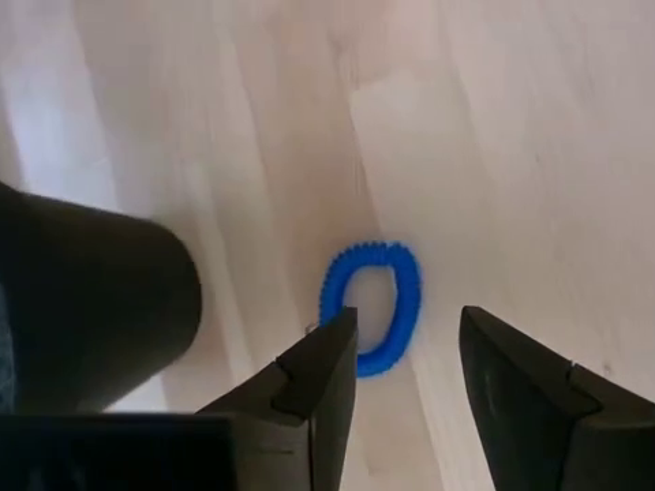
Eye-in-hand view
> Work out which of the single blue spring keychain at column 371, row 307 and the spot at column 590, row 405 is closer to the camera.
spot at column 590, row 405
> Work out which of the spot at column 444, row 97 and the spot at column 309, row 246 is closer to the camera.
spot at column 444, row 97
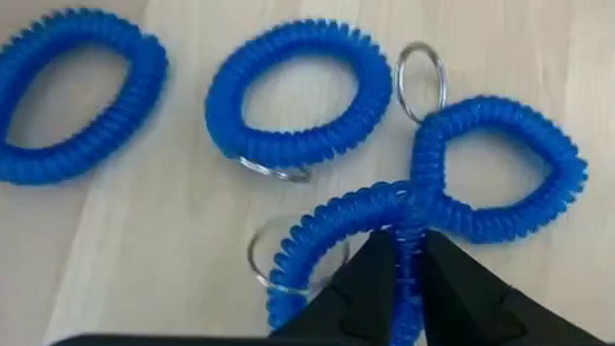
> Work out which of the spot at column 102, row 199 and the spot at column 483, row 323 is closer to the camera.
spot at column 483, row 323
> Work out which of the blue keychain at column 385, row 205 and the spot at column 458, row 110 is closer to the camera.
blue keychain at column 385, row 205
